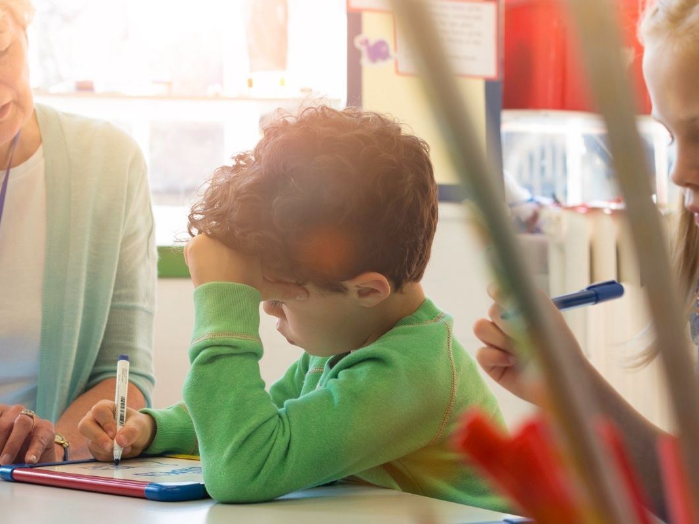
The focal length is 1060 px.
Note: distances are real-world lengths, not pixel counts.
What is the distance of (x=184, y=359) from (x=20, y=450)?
5.32 feet

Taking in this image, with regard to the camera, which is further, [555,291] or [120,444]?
[555,291]

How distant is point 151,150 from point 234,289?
2208 millimetres

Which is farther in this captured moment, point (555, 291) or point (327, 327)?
point (555, 291)

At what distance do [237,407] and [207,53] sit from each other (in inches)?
93.3

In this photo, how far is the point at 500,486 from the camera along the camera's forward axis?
229mm

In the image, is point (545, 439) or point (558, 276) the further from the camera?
point (558, 276)

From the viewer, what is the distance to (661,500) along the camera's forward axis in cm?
81

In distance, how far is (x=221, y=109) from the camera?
3.23 m

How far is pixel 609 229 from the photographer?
312 cm

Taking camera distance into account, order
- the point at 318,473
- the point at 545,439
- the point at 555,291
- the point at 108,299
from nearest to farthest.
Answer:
the point at 545,439 < the point at 318,473 < the point at 108,299 < the point at 555,291

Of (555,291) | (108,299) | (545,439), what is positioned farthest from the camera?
(555,291)

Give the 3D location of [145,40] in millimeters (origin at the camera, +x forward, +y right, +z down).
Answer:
(3161, -611, -663)

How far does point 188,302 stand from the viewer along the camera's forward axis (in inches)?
114

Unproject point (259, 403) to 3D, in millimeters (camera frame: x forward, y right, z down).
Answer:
(1016, -86, 136)

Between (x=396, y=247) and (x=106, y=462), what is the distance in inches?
16.3

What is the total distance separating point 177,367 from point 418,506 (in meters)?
2.04

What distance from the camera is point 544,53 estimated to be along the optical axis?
3.27 meters

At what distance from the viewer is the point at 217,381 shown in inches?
40.4

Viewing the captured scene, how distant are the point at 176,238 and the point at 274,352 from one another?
1.66 meters

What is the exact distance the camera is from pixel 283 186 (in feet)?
3.68

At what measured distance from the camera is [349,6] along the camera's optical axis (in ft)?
9.89

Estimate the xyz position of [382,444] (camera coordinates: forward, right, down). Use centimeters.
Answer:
(102, 3, 18)
